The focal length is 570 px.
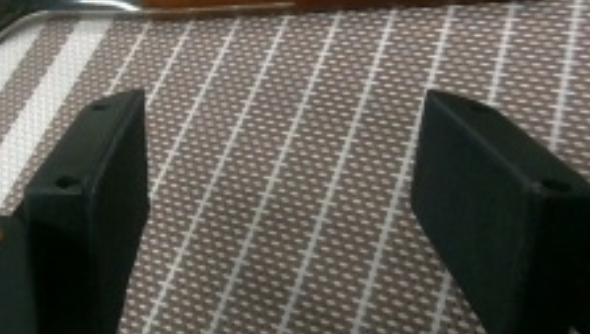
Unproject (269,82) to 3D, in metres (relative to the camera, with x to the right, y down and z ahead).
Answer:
(-0.006, -0.020, 0.136)

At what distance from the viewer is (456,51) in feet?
0.430

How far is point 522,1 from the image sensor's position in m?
0.134

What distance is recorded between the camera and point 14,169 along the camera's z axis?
13.9 centimetres

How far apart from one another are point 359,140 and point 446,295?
36 mm

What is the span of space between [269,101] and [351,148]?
2.3cm

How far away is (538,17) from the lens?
5.16 inches

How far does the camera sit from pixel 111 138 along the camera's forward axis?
8.0cm

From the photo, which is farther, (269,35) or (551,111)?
(269,35)

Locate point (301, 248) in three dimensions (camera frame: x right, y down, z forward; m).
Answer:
(0.001, 0.016, 0.117)

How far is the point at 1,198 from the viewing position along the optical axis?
0.136 m

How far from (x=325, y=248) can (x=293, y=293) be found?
0.011m

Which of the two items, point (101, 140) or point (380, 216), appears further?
point (380, 216)

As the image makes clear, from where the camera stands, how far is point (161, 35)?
0.492ft

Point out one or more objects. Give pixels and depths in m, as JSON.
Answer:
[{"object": "striped placemat", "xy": [354, 190], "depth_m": 0.121}]

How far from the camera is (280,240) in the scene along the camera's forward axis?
0.119 meters

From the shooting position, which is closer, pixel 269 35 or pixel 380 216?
pixel 380 216
